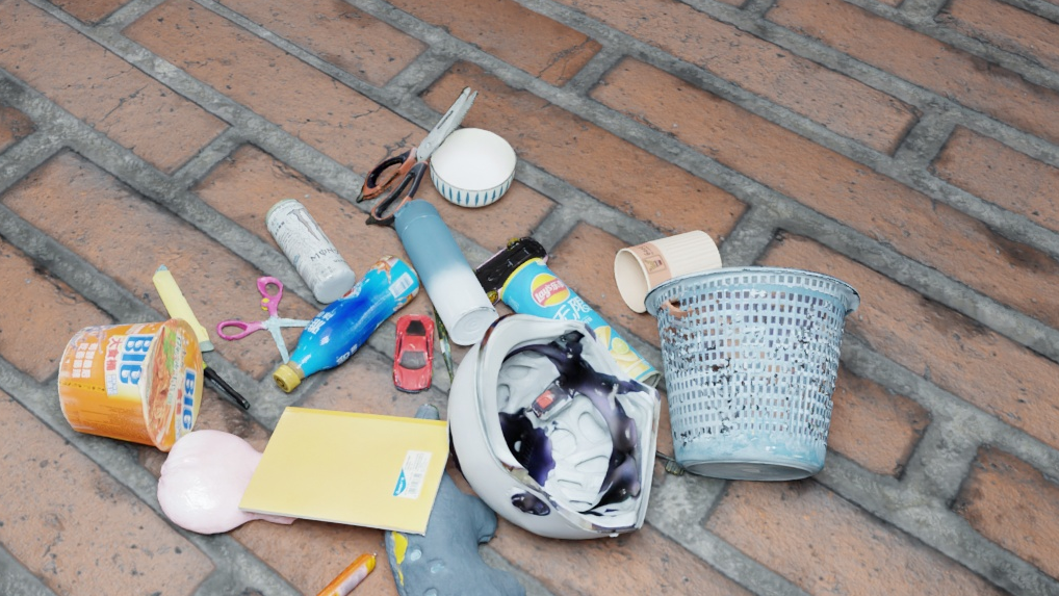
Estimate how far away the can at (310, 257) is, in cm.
122.8
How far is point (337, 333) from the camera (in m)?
1.127
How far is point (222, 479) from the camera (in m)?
1.022
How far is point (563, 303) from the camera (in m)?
1.115
